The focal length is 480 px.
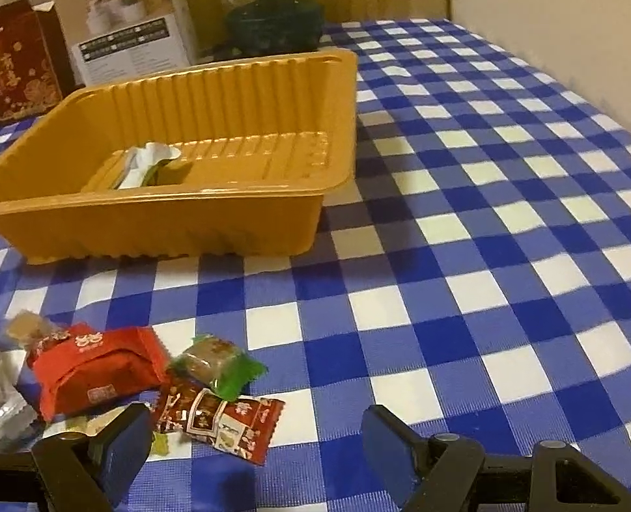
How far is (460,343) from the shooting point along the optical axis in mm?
227

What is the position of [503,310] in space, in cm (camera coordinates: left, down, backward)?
(-9.8, 2.7, -24.0)

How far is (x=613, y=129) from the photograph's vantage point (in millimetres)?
381

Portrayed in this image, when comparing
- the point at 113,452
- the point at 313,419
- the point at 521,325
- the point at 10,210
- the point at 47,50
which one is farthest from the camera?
the point at 47,50

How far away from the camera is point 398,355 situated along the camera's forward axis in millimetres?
225

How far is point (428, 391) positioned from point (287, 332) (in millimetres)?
77

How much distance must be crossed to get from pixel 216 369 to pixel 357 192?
0.569ft

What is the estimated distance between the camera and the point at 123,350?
21.7 centimetres

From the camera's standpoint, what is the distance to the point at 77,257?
312 mm

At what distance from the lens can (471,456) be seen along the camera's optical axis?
0.276 feet

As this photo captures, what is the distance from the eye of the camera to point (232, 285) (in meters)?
0.27

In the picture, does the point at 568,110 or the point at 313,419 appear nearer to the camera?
the point at 313,419

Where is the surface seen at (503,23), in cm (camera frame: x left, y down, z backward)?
(-25.2, -30.7, -55.6)

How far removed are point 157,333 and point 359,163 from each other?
0.653 ft

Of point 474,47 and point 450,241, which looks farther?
point 474,47

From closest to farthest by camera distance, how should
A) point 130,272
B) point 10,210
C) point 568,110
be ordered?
point 10,210 → point 130,272 → point 568,110

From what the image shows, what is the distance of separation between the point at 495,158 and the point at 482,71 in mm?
204

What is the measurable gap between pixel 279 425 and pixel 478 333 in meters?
0.11

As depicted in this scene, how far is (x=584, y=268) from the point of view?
0.26 m

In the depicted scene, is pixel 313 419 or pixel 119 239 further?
pixel 119 239

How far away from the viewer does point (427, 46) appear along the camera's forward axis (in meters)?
0.58

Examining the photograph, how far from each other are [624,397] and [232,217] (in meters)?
0.22

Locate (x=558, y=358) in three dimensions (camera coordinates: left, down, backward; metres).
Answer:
(-0.120, 0.047, -0.213)
